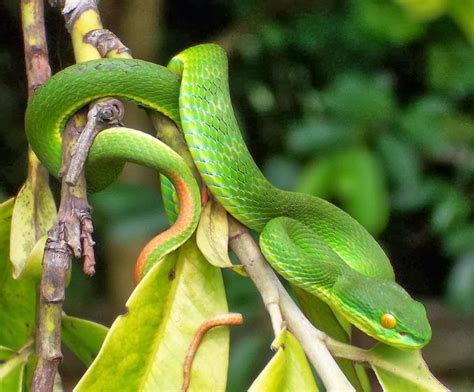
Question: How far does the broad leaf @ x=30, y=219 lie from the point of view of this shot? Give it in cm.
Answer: I'd estimate 43.8 cm.

